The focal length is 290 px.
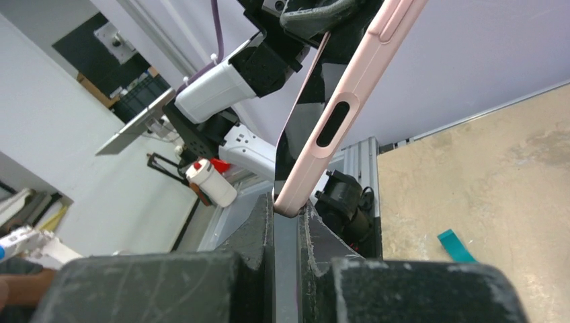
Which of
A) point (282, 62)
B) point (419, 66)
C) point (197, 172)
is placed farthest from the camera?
point (197, 172)

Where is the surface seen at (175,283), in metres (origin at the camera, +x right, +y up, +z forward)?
(-0.013, -0.013, 0.032)

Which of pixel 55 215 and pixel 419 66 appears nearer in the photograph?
pixel 419 66

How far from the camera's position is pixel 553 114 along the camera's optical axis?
519 mm

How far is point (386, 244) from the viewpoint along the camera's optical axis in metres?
0.53

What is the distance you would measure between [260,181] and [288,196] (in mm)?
869

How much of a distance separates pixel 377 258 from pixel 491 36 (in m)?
0.49

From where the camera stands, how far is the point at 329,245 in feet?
0.27

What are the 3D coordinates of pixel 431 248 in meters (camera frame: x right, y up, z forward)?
(0.233, -0.137, 0.480)

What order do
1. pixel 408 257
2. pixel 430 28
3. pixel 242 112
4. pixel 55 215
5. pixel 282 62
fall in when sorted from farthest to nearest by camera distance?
1. pixel 55 215
2. pixel 242 112
3. pixel 430 28
4. pixel 408 257
5. pixel 282 62

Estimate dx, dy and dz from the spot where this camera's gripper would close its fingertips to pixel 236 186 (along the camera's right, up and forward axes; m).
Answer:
(-0.193, -0.048, 0.916)

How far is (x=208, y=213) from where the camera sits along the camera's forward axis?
292.8 centimetres

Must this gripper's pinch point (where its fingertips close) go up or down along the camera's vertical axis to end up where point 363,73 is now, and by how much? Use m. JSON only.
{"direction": "up", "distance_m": 0.057}

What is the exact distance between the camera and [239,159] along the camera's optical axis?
0.52 meters

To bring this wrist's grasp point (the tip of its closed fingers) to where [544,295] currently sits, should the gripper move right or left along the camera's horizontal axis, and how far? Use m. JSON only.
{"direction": "right", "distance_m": 0.314}

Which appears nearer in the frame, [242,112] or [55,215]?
[242,112]

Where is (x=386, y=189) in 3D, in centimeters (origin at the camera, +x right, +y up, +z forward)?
(20.8, -5.2, 63.4)

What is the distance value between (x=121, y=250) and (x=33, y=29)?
1.95 metres

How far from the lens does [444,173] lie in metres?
0.57

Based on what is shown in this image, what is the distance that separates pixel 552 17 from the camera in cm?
53.0

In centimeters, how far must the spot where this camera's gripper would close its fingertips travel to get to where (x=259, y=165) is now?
36.7

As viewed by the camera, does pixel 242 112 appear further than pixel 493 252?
Yes

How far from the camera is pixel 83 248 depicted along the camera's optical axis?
214.4 centimetres

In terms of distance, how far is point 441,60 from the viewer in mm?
618

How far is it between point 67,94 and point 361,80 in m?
3.04

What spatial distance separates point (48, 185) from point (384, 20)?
2714mm

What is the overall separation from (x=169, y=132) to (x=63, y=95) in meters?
1.91
